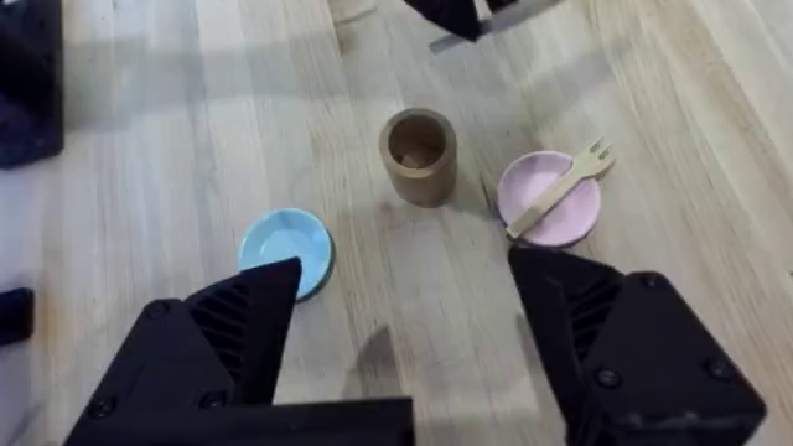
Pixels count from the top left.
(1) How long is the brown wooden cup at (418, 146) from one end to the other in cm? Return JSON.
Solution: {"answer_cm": 7.8}
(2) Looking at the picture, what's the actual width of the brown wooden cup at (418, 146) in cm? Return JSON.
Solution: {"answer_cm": 5.5}
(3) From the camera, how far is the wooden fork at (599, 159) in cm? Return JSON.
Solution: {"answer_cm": 35.6}
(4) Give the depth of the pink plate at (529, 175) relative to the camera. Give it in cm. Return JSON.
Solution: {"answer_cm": 37.2}
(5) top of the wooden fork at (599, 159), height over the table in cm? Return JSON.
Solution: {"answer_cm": 1.9}
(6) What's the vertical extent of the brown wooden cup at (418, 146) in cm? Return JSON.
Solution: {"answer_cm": 5.8}
